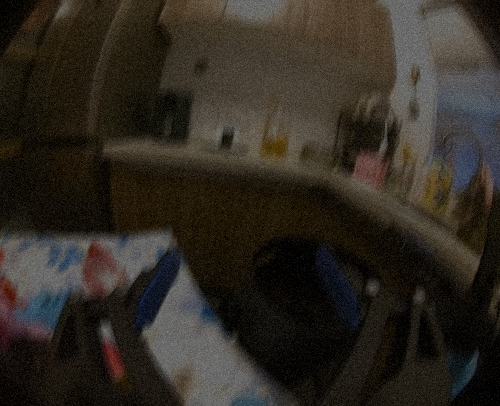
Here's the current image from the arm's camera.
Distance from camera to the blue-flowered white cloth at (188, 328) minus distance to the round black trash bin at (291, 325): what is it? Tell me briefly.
4.3 centimetres behind.

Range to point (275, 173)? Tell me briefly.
About 73.0 centimetres.

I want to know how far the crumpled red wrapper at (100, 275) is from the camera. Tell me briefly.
Its depth is about 19.3 centimetres.

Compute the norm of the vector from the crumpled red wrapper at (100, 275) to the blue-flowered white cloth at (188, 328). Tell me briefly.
The distance is about 14.4 centimetres.

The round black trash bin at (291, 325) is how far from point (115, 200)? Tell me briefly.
I'd say 86.7 centimetres.

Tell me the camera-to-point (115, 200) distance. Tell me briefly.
About 72.2 centimetres.

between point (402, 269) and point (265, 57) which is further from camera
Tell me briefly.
Point (265, 57) is the more distant one.

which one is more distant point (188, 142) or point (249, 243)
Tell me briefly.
Point (188, 142) is further.

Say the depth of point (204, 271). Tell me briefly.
About 87.7 centimetres from the camera.

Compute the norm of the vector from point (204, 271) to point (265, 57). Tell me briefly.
That's roughly 138.1 centimetres.

